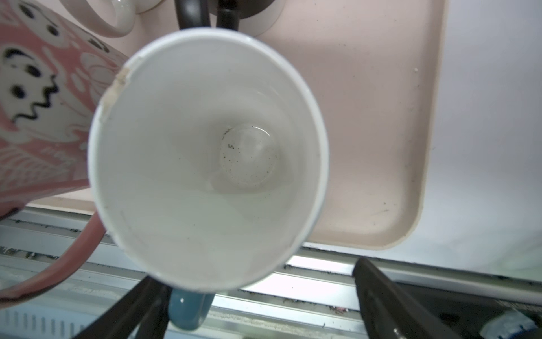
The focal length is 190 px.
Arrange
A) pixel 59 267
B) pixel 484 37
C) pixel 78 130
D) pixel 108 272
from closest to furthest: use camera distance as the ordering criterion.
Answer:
1. pixel 78 130
2. pixel 59 267
3. pixel 484 37
4. pixel 108 272

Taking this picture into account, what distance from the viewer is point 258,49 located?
0.059 meters

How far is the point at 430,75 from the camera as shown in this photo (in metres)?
0.147

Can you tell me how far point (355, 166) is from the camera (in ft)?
0.519

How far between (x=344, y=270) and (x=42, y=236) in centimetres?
29.4

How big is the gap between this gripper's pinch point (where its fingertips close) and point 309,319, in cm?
12.3

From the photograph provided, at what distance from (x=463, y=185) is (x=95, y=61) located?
256mm

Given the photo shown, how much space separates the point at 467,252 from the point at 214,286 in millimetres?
209

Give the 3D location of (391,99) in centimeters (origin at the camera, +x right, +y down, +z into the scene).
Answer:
(10.3, -4.5, 15.2)

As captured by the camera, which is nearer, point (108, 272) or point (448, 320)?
point (448, 320)

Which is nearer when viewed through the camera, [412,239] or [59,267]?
[59,267]

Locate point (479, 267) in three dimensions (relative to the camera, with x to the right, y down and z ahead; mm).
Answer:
(177, 83, 156)

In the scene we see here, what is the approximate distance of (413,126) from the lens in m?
0.152

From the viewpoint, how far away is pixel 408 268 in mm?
162

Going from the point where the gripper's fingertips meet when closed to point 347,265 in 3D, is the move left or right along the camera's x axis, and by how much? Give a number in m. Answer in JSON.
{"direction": "right", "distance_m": 0.074}

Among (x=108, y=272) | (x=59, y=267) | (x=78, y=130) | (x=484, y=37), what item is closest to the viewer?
(x=78, y=130)

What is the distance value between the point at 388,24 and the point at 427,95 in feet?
0.200

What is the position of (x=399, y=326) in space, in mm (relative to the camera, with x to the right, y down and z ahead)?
(47, 54, 66)

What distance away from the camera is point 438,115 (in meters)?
0.152

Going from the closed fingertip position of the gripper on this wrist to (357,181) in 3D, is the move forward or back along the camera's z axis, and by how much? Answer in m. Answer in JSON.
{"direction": "forward", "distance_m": 0.065}

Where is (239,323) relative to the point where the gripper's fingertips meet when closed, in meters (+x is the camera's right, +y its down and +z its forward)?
(-0.022, 0.093, 0.084)

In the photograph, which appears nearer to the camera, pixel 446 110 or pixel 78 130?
pixel 78 130

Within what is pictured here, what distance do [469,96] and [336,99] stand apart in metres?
0.102

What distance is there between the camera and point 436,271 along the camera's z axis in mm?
160

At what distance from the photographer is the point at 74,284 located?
0.623 ft

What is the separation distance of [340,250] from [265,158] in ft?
0.330

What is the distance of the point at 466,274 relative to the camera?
159mm
